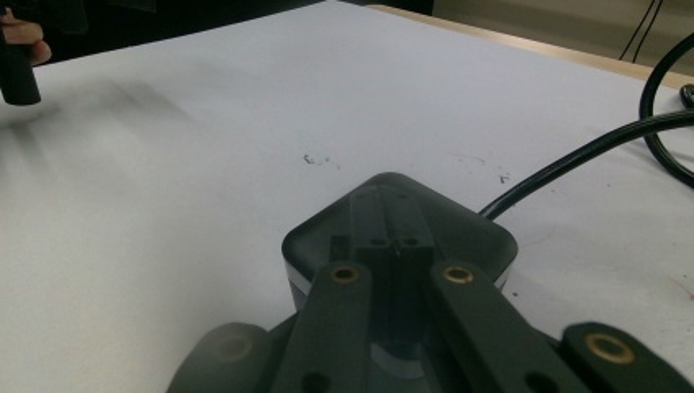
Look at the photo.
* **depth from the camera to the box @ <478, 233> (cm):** 11.3
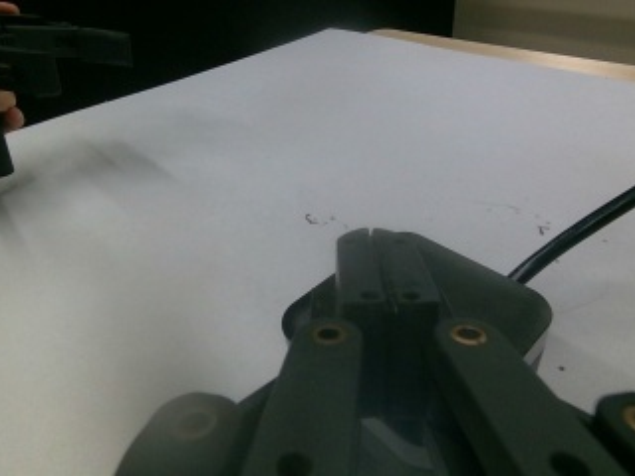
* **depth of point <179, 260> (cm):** 25.0
